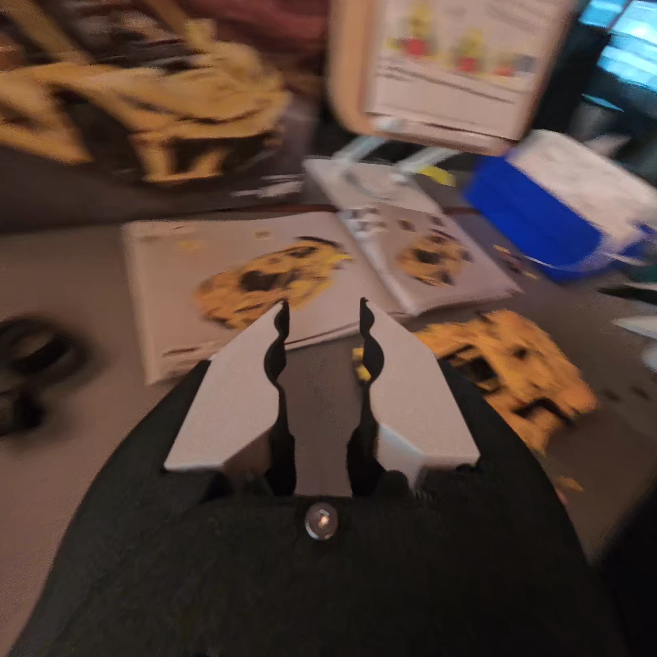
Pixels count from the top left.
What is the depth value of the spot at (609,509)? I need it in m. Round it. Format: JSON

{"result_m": 0.26}

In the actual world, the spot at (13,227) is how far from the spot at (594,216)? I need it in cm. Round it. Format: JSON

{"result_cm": 83}

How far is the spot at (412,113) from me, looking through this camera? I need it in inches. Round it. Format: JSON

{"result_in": 13}

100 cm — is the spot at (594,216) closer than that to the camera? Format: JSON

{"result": true}

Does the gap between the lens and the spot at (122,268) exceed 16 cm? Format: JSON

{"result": true}

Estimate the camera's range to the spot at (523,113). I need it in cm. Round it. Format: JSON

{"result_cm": 42}

